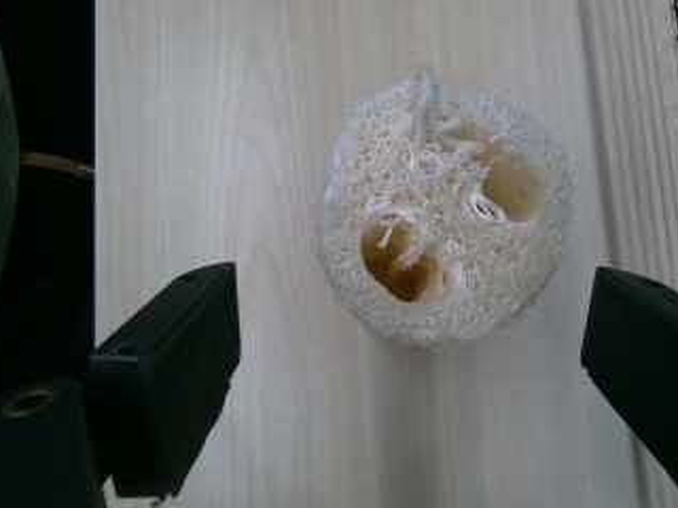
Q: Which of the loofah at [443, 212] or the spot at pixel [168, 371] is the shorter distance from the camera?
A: the spot at pixel [168, 371]
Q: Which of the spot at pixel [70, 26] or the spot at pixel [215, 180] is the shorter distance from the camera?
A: the spot at pixel [215, 180]
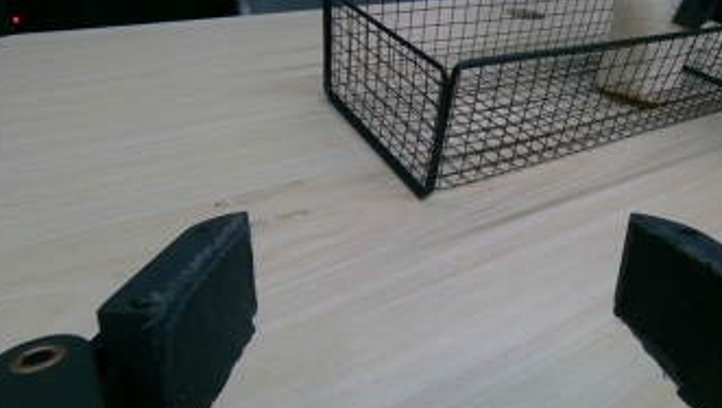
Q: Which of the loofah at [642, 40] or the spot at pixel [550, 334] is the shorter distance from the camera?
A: the spot at pixel [550, 334]
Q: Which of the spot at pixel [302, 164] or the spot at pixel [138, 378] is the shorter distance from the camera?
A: the spot at pixel [138, 378]
